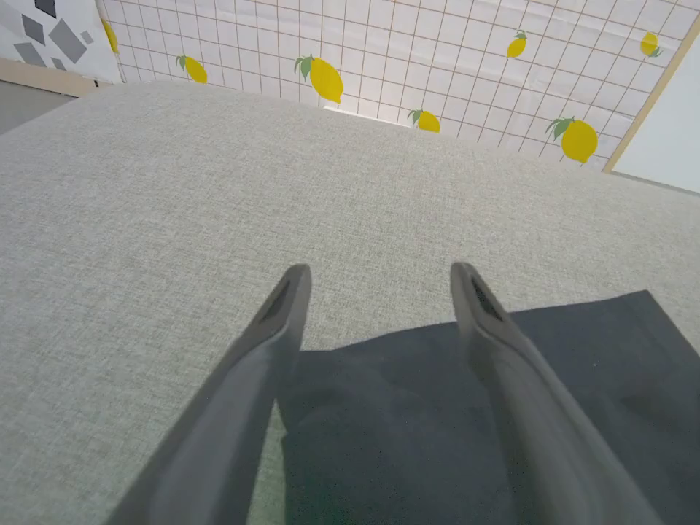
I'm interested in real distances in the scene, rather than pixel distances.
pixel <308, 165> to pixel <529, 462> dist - 0.239 metres.
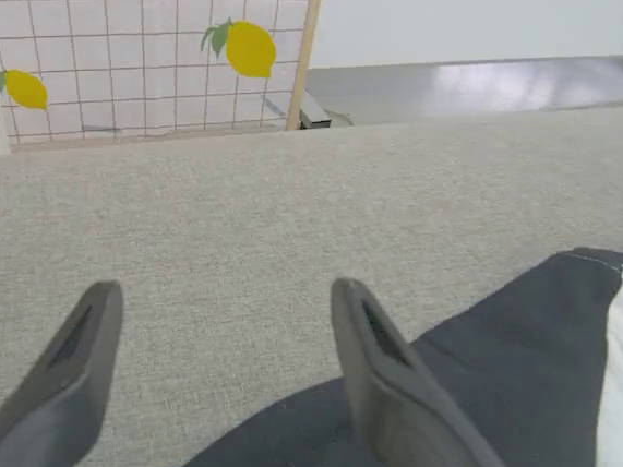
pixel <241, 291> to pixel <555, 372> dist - 0.131 metres.
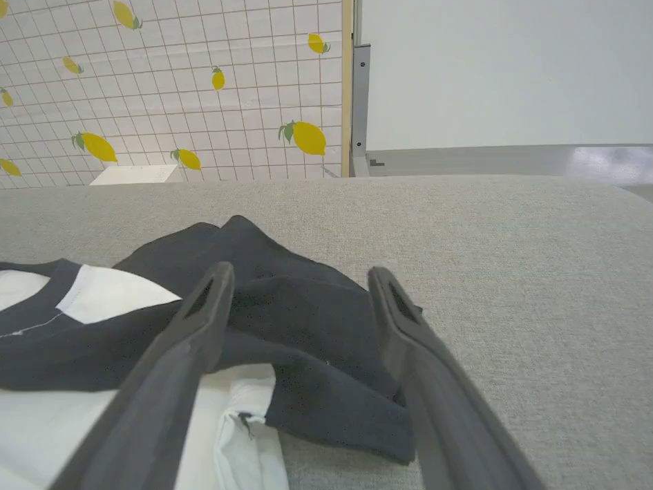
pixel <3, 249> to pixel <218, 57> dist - 0.620 metres.
